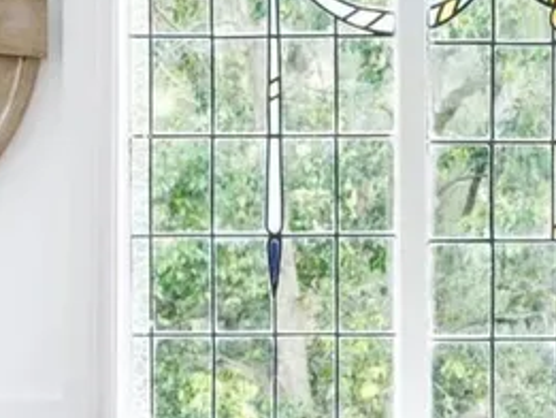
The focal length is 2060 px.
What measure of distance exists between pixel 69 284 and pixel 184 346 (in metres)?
0.35

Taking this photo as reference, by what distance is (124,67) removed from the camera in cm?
464

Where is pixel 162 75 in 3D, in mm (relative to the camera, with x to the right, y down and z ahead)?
(-261, -302, 4666)

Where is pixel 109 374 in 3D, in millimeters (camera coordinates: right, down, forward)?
(-368, 361, 4488)

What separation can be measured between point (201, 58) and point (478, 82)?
628 mm

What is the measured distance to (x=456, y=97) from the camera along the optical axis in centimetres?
466

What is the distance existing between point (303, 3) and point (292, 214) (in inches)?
18.8

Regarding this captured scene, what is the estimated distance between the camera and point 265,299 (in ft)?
15.3

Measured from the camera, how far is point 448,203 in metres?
4.66

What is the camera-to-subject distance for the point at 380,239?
466 cm

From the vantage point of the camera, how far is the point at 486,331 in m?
4.66

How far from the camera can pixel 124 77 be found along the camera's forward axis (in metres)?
4.63

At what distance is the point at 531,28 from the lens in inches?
184

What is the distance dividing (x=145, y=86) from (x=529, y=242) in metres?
0.94

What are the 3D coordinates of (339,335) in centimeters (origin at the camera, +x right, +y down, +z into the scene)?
(14, 29, 466)

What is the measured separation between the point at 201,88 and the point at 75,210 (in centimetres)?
44

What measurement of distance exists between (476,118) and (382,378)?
62 cm

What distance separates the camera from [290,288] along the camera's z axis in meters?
4.66
